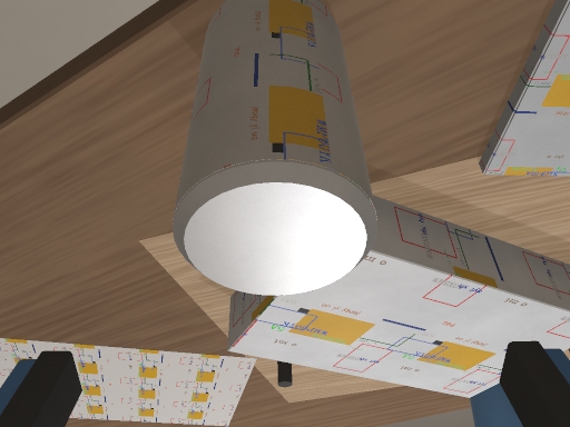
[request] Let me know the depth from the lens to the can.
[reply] Estimated at 0.133 metres.
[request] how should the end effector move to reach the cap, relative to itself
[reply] Move the gripper 0.000 metres to the left, 0.258 metres down and 0.261 metres forward.
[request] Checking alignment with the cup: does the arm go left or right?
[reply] Hmm, right.
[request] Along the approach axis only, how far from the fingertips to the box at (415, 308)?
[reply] It's 0.172 metres.
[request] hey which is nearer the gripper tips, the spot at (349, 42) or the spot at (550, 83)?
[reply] The spot at (349, 42) is nearer.
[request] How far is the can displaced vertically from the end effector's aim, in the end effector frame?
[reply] Around 0.045 metres up, I think.
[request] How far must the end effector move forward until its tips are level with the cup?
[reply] 0.250 metres from the fingertips.
